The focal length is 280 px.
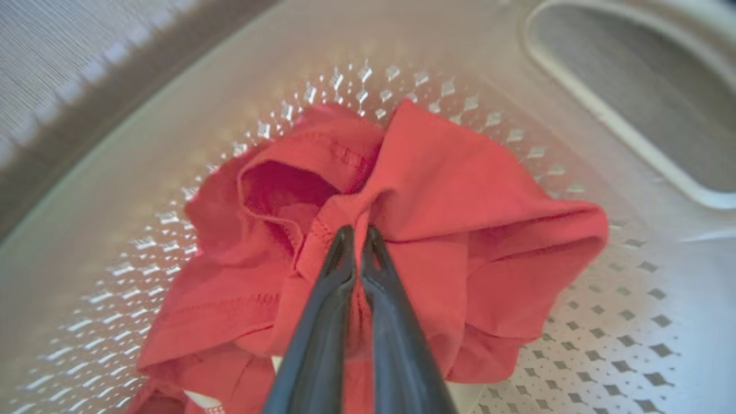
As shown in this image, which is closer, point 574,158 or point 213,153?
point 213,153

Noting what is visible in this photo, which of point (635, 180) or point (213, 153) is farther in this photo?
point (635, 180)

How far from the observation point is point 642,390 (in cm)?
12.0

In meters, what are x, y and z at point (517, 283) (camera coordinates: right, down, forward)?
(0.076, 0.043, 0.139)

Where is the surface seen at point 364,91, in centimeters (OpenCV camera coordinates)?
(-0.1, -9.6, 25.2)

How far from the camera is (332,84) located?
9.83 inches

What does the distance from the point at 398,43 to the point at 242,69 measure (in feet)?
0.474

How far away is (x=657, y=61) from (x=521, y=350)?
1.163ft

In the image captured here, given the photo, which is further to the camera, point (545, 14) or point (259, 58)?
point (545, 14)

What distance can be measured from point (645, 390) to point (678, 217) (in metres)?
0.245

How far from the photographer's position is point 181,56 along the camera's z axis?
0.239 m

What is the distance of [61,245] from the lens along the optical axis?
20.7cm

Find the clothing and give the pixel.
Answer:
(459, 190)

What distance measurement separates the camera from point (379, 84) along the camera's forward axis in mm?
254

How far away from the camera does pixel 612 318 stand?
0.461ft

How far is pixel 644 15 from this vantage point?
0.261 metres

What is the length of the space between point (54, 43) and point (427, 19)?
13.27 inches

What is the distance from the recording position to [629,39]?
29.4 cm
